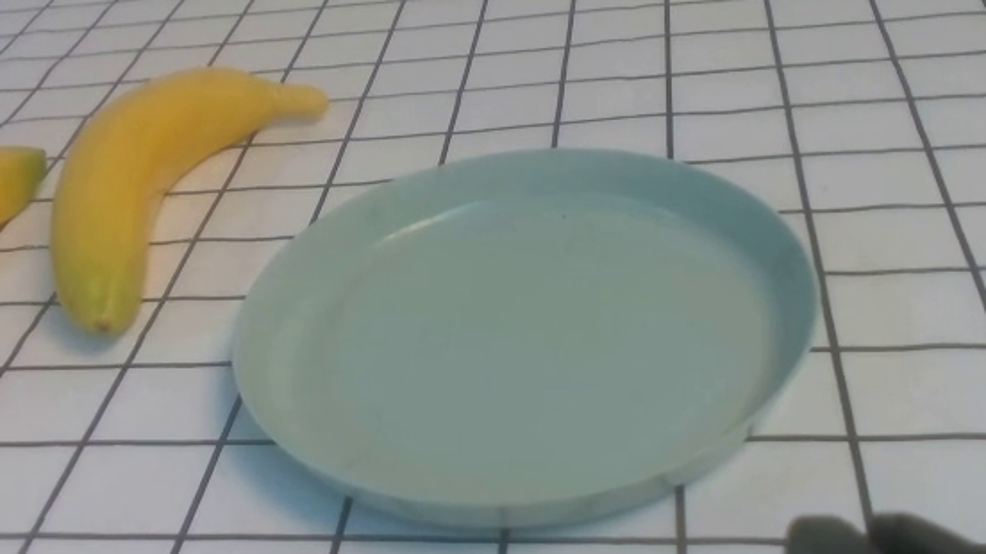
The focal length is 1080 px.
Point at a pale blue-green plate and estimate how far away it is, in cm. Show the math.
Position in the image: (518, 338)
Edge pixels: (236, 373), (816, 304)
Size in the image = sqrt((816 - 236)^2 + (373 - 304)^2) = 584 px
Real size: about 18.6 cm
Depth = focal length * real size / size in the image = 1080 * 18.6 / 584 = 34.4 cm
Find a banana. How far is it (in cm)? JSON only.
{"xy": [129, 152], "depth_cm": 43.7}
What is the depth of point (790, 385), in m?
0.337
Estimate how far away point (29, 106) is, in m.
0.588
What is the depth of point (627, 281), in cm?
38.5
